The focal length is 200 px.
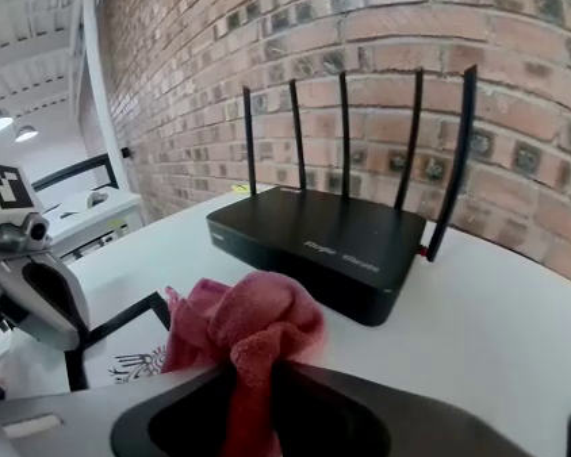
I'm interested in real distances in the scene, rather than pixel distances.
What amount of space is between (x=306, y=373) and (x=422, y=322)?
0.475ft

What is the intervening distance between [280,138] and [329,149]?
132 mm

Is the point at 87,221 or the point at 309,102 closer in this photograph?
the point at 309,102

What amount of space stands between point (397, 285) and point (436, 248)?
0.101m

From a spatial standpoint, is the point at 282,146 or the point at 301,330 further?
the point at 282,146

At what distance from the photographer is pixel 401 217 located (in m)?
0.249

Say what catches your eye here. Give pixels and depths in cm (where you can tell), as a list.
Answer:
- cloth (238, 314): 9.7 cm
- brick wall (435, 16)

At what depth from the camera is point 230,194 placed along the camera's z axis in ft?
1.708

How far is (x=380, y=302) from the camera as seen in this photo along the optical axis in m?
0.142

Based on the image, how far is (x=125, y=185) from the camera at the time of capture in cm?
119.8

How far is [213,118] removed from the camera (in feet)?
1.995

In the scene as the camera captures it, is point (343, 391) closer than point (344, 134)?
Yes

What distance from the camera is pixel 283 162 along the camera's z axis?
51.4 cm

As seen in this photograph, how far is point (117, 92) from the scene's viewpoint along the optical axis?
108.3 centimetres

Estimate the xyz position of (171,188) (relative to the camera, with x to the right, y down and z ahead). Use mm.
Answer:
(-616, -235, 1017)

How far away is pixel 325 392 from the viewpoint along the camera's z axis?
60mm

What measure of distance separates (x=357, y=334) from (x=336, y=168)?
35.9 centimetres

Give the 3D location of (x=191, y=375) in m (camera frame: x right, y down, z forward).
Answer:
(-0.039, 0.063, 0.068)
